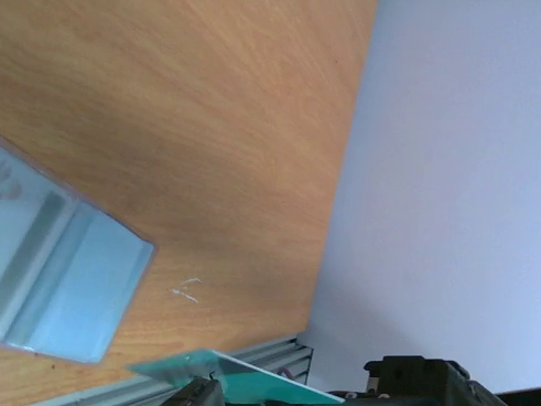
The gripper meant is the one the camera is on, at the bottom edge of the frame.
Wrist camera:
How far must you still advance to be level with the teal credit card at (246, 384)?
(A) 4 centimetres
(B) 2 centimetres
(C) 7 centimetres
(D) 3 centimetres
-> A
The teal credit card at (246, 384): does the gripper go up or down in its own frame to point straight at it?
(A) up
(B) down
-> B
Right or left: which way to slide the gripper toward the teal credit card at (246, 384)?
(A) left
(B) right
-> A
